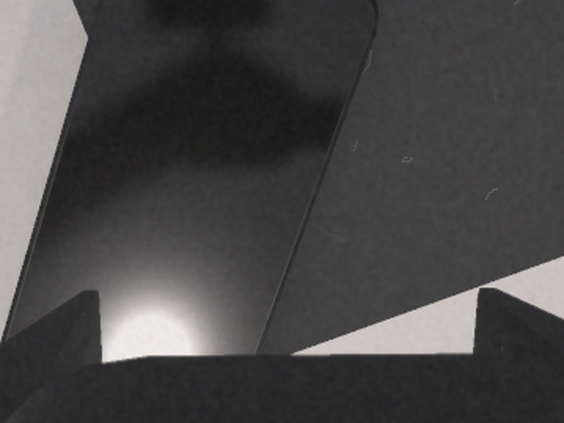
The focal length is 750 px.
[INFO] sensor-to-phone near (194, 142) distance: 21 cm
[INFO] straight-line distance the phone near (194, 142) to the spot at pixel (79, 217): 4 cm
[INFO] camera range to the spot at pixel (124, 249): 21 cm
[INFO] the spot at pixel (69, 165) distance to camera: 21 cm
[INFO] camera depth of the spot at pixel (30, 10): 20 cm
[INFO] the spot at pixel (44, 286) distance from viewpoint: 22 cm
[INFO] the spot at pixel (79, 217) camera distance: 21 cm
